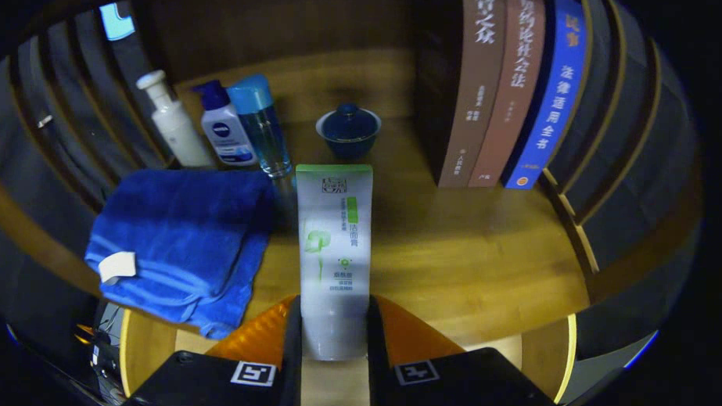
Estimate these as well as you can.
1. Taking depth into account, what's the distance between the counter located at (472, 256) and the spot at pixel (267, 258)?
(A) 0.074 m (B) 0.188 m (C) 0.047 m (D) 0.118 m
B
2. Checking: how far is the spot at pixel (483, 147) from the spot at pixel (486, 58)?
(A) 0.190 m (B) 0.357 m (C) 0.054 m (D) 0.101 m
D
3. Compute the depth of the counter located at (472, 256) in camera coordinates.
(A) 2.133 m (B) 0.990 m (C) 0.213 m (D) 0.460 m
C
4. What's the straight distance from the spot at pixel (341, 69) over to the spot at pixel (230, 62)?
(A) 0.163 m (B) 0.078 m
A
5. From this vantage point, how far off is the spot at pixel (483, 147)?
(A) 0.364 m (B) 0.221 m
B
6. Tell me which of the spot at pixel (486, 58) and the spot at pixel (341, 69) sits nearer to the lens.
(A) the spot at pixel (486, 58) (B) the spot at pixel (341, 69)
A
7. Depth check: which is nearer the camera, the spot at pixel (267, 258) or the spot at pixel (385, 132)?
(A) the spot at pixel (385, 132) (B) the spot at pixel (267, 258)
B
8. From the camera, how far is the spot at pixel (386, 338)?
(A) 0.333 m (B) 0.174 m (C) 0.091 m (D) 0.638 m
C
